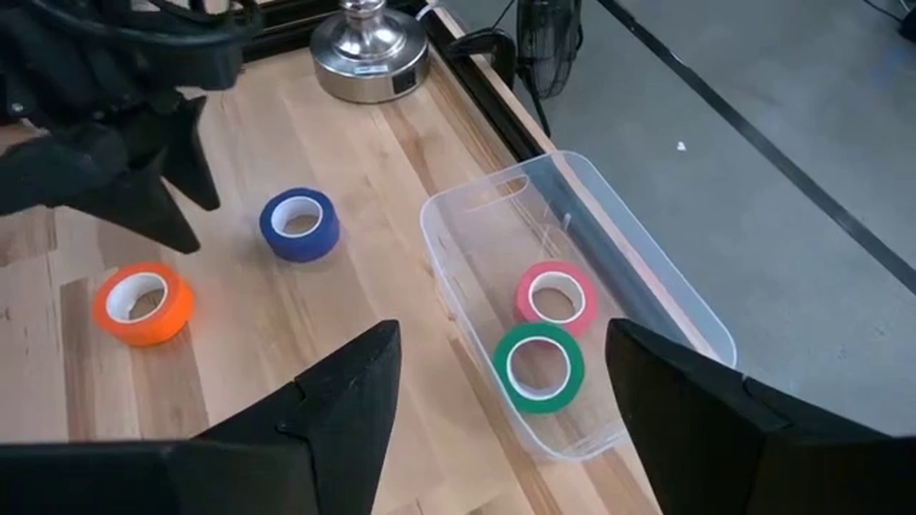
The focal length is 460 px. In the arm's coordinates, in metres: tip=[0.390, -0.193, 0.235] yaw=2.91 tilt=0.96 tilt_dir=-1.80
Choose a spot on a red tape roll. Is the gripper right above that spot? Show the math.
Red tape roll: pixel (558, 276)
Spot straight below the gripper: (481, 489)
Offset right in the picture ~ 0.061 m
Offset up in the picture ~ 0.146 m
Picture right, in the arm's axes = (cos(yaw), sin(yaw)) = (cos(2.91), sin(2.91)) = (-0.973, 0.230)
Picture up, in the arm's axes = (-sin(yaw), cos(yaw)) = (-0.230, -0.973)
Move = offset right * picture right + offset up * picture up = 0.061 * (-0.973, 0.230) + 0.146 * (-0.230, -0.973) = (-0.093, -0.128) m
Target = tip + move = (0.390, -0.193) + (-0.093, -0.128) = (0.297, -0.321) m
Distance to move = sqrt((-0.093)**2 + (-0.128)**2) = 0.158 m
Lined up (within 0.02 m)? 0.158 >= 0.02, so no
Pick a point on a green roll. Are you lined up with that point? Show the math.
Green roll: pixel (533, 401)
Spot straight below the gripper: (481, 489)
Offset right in the picture ~ 0.034 m
Offset up in the picture ~ 0.049 m
Picture right, in the arm's axes = (cos(yaw), sin(yaw)) = (cos(2.91), sin(2.91)) = (-0.973, 0.230)
Picture up, in the arm's axes = (-sin(yaw), cos(yaw)) = (-0.230, -0.973)
Move = offset right * picture right + offset up * picture up = 0.034 * (-0.973, 0.230) + 0.049 * (-0.230, -0.973) = (-0.044, -0.040) m
Target = tip + move = (0.390, -0.193) + (-0.044, -0.040) = (0.346, -0.233) m
Distance to move = sqrt((-0.044)**2 + (-0.040)**2) = 0.059 m
Lined up (within 0.02 m)? 0.059 >= 0.02, so no
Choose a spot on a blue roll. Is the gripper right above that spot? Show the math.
Blue roll: pixel (301, 248)
Spot straight below the gripper: (481, 489)
Offset right in the picture ~ -0.147 m
Offset up in the picture ~ 0.174 m
Picture right, in the arm's axes = (cos(yaw), sin(yaw)) = (cos(2.91), sin(2.91)) = (-0.973, 0.230)
Picture up, in the arm's axes = (-sin(yaw), cos(yaw)) = (-0.230, -0.973)
Move = offset right * picture right + offset up * picture up = -0.147 * (-0.973, 0.230) + 0.174 * (-0.230, -0.973) = (0.103, -0.203) m
Target = tip + move = (0.390, -0.193) + (0.103, -0.203) = (0.493, -0.396) m
Distance to move = sqrt(0.103**2 + (-0.203)**2) = 0.228 m
Lined up (within 0.02 m)? 0.228 >= 0.02, so no
